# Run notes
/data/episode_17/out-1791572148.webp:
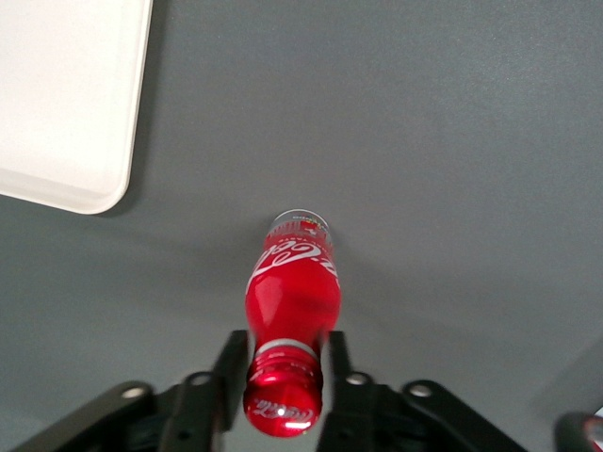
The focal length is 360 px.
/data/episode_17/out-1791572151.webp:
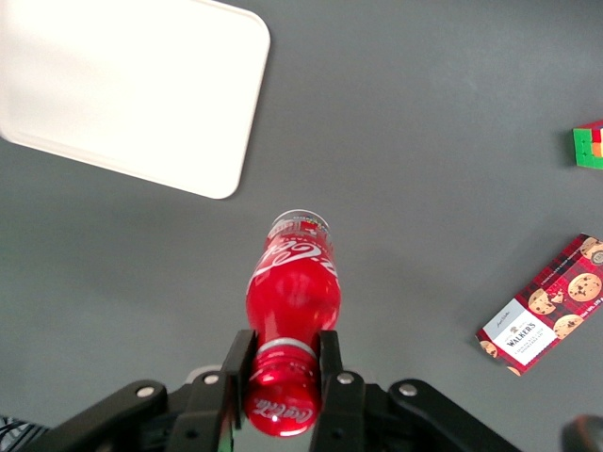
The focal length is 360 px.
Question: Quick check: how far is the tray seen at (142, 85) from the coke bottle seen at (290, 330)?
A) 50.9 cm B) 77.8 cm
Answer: A

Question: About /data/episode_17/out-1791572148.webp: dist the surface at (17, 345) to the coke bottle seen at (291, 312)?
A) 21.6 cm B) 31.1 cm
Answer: B

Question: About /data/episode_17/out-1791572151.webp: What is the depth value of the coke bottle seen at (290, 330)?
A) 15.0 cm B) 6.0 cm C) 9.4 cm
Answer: A

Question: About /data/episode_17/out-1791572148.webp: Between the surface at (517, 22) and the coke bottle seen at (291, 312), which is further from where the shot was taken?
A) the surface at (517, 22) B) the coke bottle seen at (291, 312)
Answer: A

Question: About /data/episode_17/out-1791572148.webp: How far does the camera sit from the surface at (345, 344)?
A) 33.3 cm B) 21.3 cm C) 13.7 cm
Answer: C

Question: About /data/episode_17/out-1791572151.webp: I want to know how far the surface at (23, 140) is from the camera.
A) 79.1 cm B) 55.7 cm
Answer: B

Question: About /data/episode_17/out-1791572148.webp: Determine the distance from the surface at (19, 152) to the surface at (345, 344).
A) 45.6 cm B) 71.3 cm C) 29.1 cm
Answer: C

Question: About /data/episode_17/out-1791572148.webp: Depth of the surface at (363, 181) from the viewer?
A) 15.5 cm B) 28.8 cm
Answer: B

